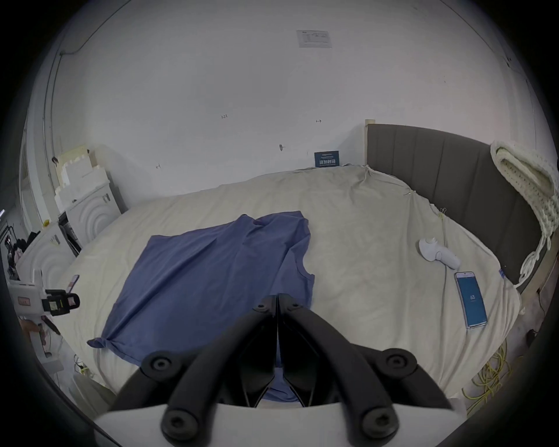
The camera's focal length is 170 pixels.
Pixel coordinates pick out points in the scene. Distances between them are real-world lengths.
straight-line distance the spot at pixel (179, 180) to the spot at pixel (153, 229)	0.624 m
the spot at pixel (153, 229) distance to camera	0.651 m
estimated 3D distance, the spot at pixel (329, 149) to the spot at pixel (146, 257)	1.195 m
